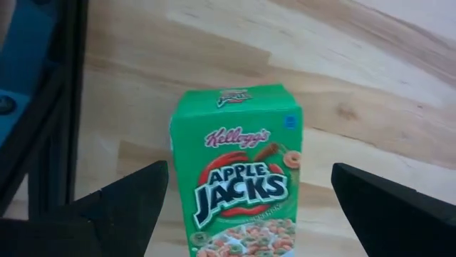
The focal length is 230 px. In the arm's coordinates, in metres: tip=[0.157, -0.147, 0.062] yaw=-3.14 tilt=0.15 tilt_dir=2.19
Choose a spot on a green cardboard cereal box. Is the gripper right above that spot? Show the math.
Green cardboard cereal box: at (236, 128)
Where the gripper would land: (244, 145)
Gap right in the image ≈ -0.004 m
Gap up in the image ≈ 0.010 m
Image right, in the arm's axes = (cos(yaw), sin(yaw)) = (cos(-3.14), sin(-3.14)) = (-1.000, -0.002)
Image up, in the arm's axes = (-sin(yaw), cos(yaw)) = (0.002, -1.000)
Move = gap right × image right + gap up × image up = -0.004 × (-1.000, -0.002) + 0.010 × (0.002, -1.000) = (0.004, -0.010) m
Target = tip + move = (0.157, -0.147) + (0.004, -0.010) = (0.161, -0.157) m
Distance to move = √(0.004² + (-0.010)²) = 0.011 m
Lined up (within 0.02 m)? 0.011 < 0.02, so yes
